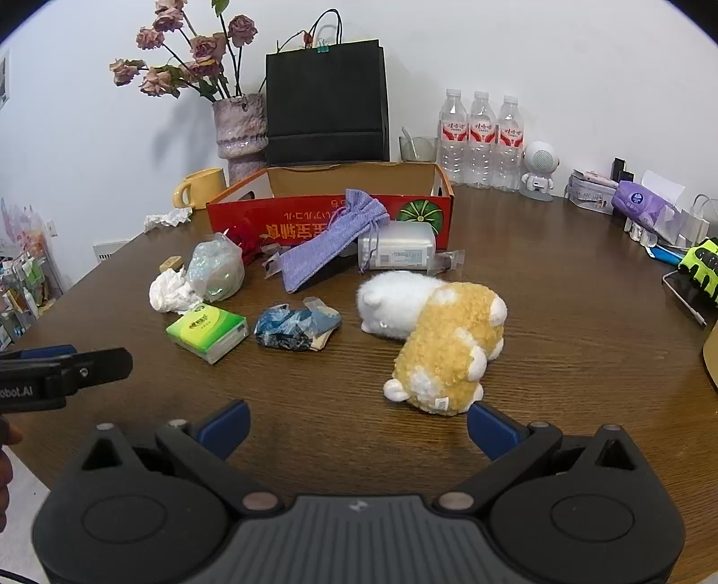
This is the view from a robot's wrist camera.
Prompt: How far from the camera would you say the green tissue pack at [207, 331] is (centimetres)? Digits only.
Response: 26.4

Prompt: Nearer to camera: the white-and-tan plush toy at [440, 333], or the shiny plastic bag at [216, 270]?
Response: white-and-tan plush toy

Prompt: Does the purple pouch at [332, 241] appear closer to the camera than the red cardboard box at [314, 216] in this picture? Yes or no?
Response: yes

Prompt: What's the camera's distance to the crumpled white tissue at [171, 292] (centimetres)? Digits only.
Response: 32.4

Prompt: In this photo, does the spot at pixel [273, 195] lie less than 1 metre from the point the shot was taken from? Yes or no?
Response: yes

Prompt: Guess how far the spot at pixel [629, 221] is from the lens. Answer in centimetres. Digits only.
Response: 48.4

